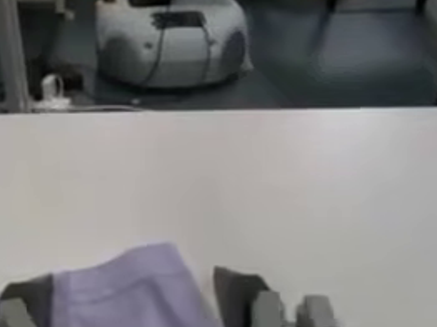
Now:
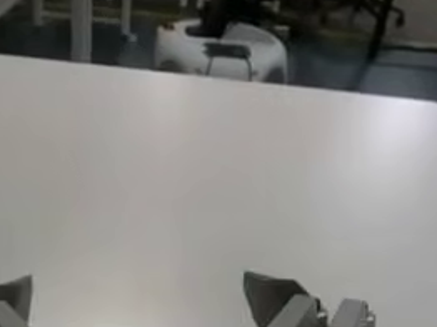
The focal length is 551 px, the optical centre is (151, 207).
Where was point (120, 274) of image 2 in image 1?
out of view
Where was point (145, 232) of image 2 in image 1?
out of view
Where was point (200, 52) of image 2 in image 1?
[149, 24]
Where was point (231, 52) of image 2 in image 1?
[183, 20]
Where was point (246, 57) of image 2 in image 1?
[201, 24]
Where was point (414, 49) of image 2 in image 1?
out of view
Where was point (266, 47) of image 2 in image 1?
[222, 10]
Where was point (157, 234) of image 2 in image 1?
out of view
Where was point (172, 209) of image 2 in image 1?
out of view
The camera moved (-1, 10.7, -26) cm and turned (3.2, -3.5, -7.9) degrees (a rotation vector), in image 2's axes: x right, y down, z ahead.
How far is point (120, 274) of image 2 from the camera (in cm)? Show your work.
Match in image 1: out of view, so can't triangulate
Depth: about 33.7 cm
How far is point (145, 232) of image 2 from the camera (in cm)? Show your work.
Match in image 1: out of view, so can't triangulate
Depth: about 37.4 cm
